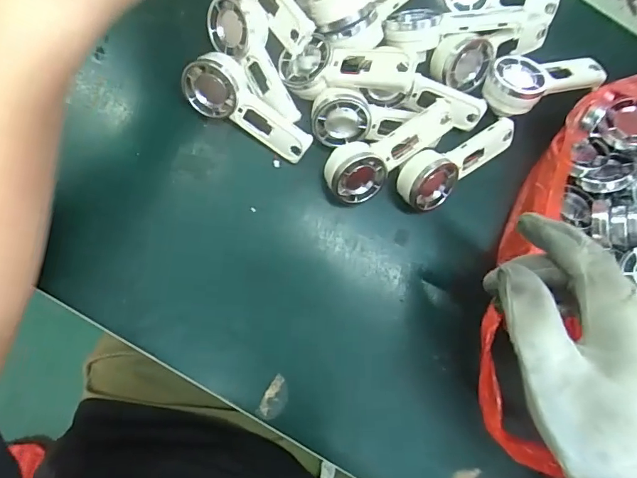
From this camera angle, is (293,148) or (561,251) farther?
(293,148)

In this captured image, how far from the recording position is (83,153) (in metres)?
0.323

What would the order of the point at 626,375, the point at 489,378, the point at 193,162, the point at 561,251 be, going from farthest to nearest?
the point at 193,162 > the point at 489,378 > the point at 561,251 > the point at 626,375

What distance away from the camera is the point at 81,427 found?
0.473 meters

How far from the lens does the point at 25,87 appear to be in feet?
0.692

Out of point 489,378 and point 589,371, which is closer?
point 589,371

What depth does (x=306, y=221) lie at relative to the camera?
352 mm

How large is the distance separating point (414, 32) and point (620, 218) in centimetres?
18.9

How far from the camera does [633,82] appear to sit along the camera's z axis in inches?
11.83

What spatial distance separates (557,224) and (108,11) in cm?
24.5

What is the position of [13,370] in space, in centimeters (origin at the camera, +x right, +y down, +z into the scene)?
(-71.6, 30.8, 106.5)

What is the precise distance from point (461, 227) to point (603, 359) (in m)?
0.143

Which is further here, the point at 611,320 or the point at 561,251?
the point at 561,251

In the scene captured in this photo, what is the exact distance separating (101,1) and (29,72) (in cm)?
4.7

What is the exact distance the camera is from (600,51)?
340 mm

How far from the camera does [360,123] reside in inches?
12.03

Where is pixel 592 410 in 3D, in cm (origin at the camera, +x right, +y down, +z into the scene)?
(12.7, 8.0, 21.1)

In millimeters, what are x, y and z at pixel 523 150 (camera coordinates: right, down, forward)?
(149, -64, 330)

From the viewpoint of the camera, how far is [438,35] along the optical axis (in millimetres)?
306

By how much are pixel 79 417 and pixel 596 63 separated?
0.580 m

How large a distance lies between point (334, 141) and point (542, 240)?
0.147 m

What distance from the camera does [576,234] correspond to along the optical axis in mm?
222

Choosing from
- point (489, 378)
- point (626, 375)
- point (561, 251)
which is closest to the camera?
point (626, 375)
